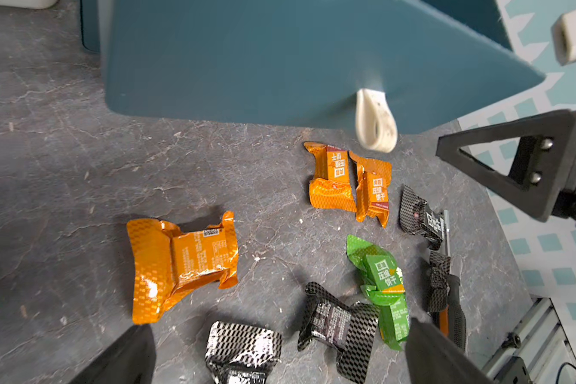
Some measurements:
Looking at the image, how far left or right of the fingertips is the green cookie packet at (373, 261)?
Right 10.5 centimeters
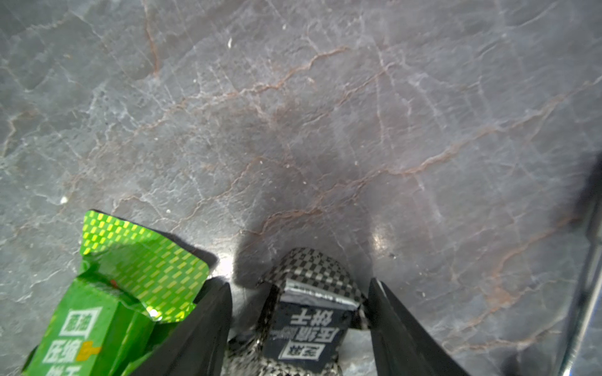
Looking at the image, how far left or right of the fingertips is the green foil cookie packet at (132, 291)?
Left 7.1 centimeters
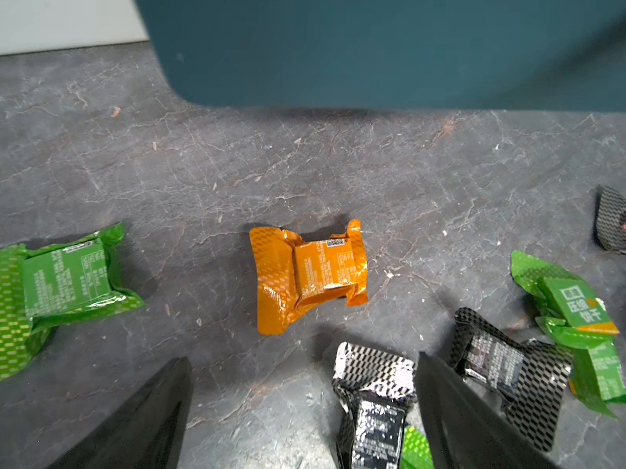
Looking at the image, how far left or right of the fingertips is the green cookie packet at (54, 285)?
Left 14.0 centimeters
